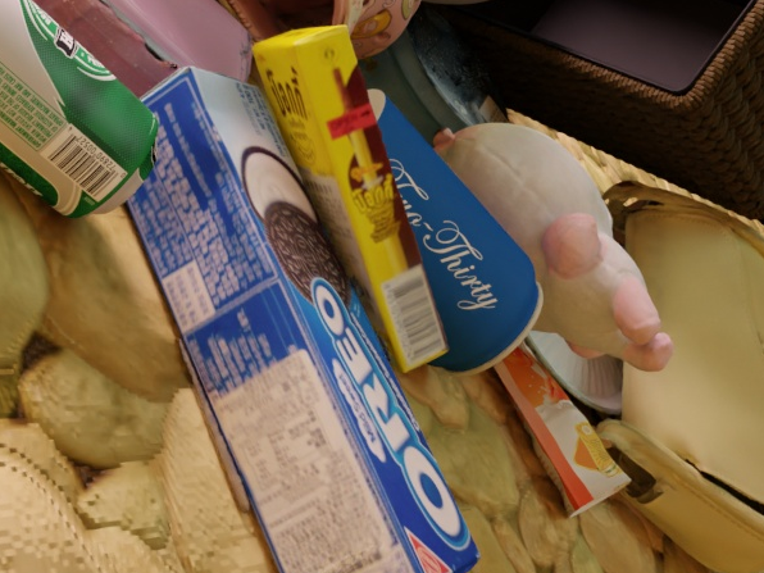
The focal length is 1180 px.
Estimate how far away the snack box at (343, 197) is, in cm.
51.2
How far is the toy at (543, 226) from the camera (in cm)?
67.8
